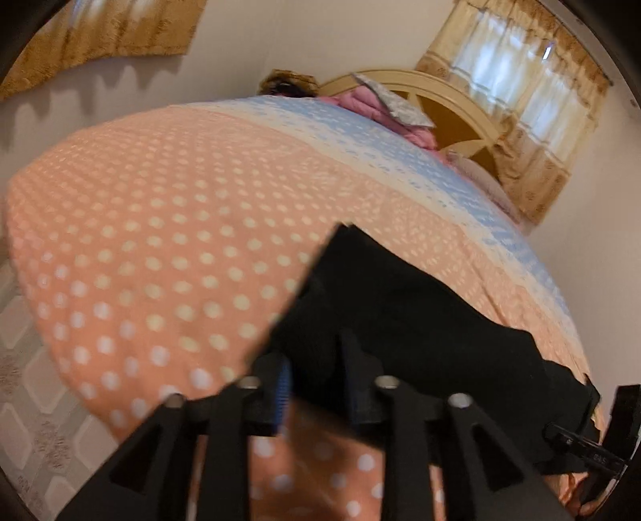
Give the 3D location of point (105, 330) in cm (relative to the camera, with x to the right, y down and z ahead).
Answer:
(-8.9, 2.4, 7.5)

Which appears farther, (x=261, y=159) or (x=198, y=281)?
(x=261, y=159)

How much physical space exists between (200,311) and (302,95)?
160.6 cm

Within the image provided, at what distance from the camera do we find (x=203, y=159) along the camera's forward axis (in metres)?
0.189

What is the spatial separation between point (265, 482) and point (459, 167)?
169.1 centimetres

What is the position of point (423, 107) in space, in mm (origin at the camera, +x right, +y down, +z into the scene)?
(774, -1161, 1288)

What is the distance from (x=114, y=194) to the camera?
12.3cm

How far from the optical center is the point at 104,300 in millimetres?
83

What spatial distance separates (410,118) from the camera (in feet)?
3.321

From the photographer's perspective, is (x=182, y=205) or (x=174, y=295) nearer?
(x=174, y=295)

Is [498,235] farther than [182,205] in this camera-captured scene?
Yes

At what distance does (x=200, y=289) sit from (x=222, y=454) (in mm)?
84

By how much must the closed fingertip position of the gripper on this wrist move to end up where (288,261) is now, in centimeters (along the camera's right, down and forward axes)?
(-1.4, -4.2, 1.5)

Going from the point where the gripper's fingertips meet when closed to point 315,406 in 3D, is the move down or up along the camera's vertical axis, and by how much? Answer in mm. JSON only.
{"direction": "down", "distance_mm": 23}

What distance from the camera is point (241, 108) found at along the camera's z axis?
36.4 cm

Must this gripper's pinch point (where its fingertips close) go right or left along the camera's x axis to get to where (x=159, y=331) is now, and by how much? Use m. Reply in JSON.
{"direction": "left", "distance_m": 0.065}

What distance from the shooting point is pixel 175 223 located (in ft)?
0.424

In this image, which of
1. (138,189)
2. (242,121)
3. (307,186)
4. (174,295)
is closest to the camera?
(174,295)

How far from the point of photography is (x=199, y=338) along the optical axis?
0.311 feet

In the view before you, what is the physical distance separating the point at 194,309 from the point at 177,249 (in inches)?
1.51

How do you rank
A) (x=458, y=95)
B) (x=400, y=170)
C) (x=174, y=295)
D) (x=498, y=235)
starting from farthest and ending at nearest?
(x=458, y=95) > (x=498, y=235) > (x=400, y=170) > (x=174, y=295)

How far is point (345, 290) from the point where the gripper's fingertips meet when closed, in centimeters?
3.2

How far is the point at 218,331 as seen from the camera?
101 mm

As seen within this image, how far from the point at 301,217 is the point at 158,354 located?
136mm

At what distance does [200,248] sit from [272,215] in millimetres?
61

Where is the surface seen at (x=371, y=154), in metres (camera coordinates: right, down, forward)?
(0.117, -0.235, 0.435)

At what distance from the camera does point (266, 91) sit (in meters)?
1.237
